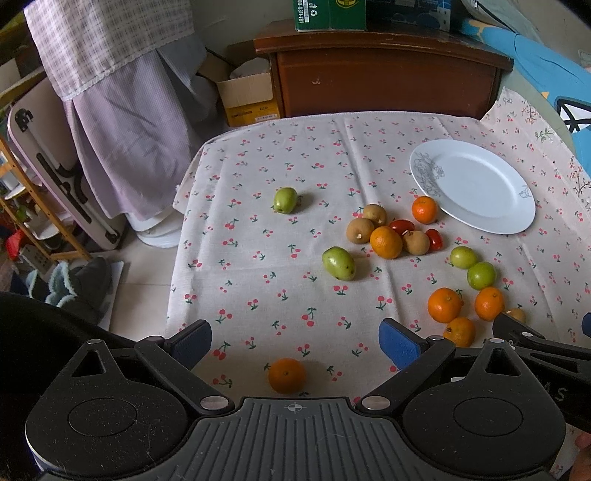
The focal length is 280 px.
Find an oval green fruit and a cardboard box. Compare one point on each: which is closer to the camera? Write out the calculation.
Oval green fruit: pixel (337, 261), depth: about 25.5 cm
Cardboard box: pixel (310, 20), depth: about 31.8 cm
Compare the depths: 25.5 < 31.8
Closer: oval green fruit
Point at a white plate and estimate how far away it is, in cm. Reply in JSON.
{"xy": [471, 182], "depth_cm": 32.9}
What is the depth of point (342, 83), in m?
0.42
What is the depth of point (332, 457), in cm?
4.3
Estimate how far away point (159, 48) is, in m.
0.39
